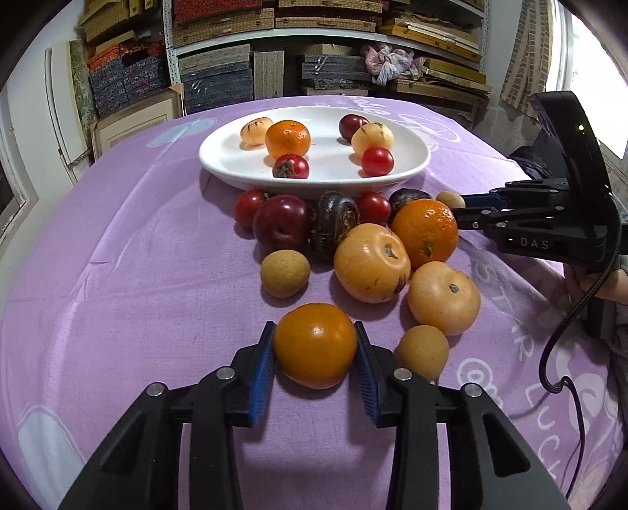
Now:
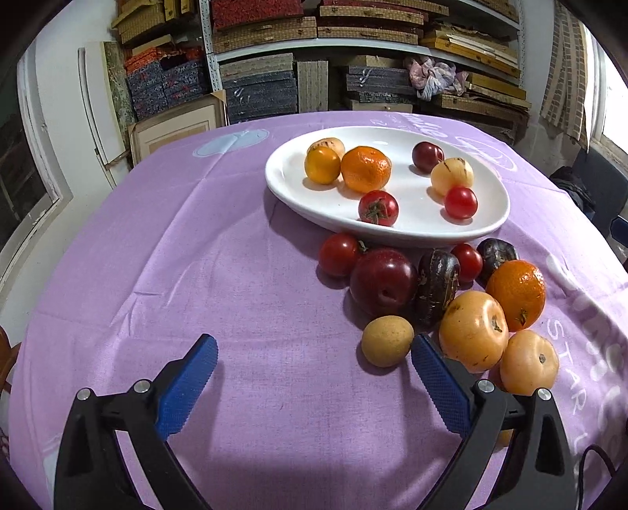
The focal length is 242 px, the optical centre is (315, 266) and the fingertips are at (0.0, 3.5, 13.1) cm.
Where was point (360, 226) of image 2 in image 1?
[267, 181]
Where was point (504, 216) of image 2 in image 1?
[418, 167]
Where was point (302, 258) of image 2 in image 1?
[225, 218]
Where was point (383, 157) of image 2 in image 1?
[303, 128]
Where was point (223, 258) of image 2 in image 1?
[160, 225]
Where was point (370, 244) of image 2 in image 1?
[277, 197]
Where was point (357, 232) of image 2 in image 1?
[266, 187]
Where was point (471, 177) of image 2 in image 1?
[390, 139]
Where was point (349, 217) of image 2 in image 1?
[263, 178]
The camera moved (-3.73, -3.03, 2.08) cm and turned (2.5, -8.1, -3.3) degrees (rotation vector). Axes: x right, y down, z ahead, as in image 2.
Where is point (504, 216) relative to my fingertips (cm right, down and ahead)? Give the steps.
Same point in image 1: (418, 167)
Lens distortion: too large to triangulate
Estimated depth ≈ 15.1 cm
Right of the camera ≈ 15.6 cm
Down from the camera ≈ -4.1 cm
Offset = (right, down, depth) − fingertips = (15.6, -4.1, 15.1) − (0.0, 3.5, 13.1) = (15.6, -7.6, 2.0) cm
Between the fingers? no
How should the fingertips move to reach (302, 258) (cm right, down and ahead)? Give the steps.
Same point in image 1: (225, 218)
Lens distortion: too large to triangulate
Estimated depth ≈ 18.4 cm
Right of the camera = (x − centre x) × depth / focal length = (302 − 315) × 18.4 / 242 = -1.0 cm
Down from the camera = (y − centre y) × depth / focal length = (258 − 266) × 18.4 / 242 = -0.6 cm
Offset = (right, down, depth) − fingertips = (-1.0, -0.6, 18.4) − (0.0, 3.5, 13.1) = (-1.0, -4.1, 5.3) cm
Between the fingers? no
